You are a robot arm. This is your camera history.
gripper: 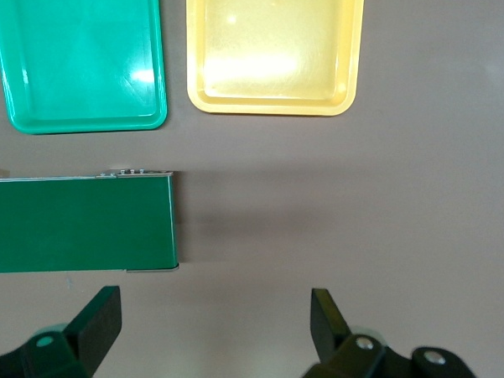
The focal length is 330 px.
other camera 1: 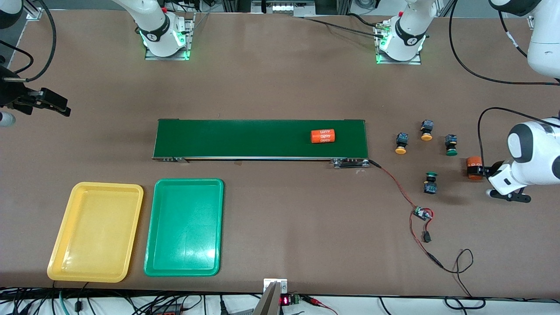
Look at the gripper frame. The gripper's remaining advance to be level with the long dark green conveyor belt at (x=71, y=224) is 0.332 m.
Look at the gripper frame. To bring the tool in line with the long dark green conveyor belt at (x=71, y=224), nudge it left.
